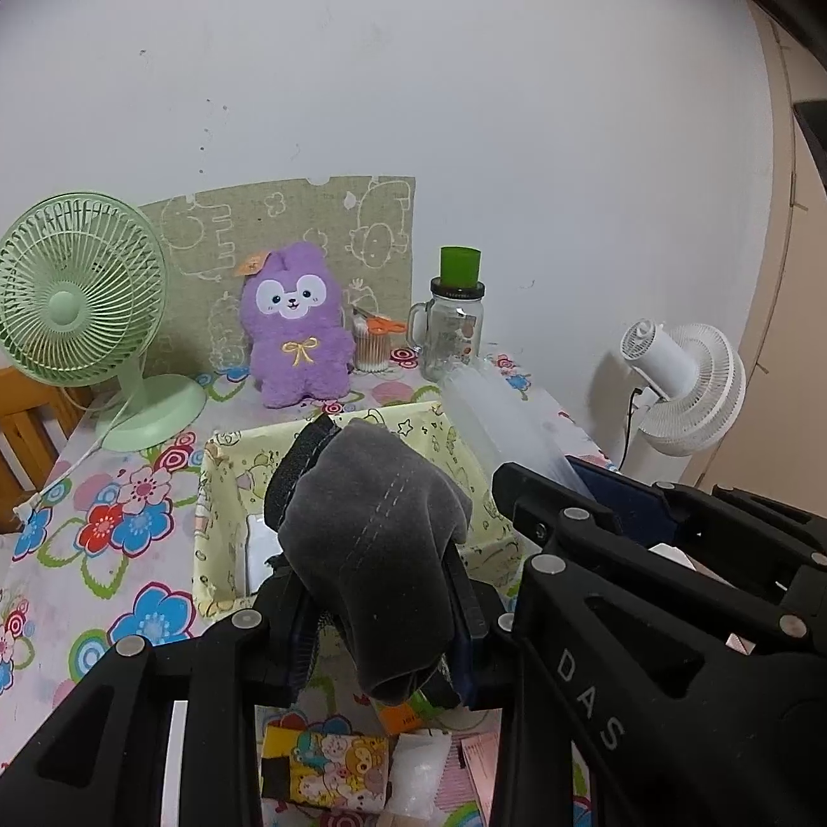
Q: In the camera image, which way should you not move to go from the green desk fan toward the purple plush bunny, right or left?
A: left
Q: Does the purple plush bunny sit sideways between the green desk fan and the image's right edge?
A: yes
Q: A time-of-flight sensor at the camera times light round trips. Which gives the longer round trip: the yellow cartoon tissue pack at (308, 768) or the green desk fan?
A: the green desk fan
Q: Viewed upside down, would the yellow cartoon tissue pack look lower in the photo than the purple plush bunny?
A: no
